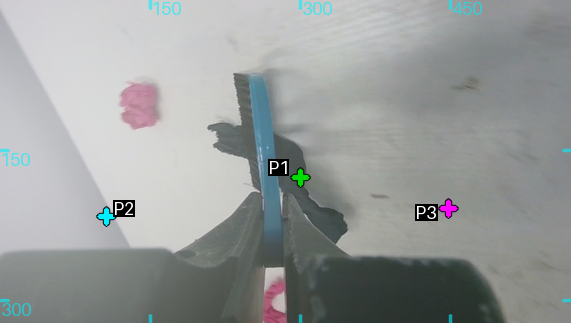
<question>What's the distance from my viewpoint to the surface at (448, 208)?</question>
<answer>approx. 7.7 inches</answer>
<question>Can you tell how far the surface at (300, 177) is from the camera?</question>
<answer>approx. 8.9 inches</answer>
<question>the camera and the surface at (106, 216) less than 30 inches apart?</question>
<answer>yes</answer>
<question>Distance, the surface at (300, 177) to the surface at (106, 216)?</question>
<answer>approx. 15.1 inches</answer>
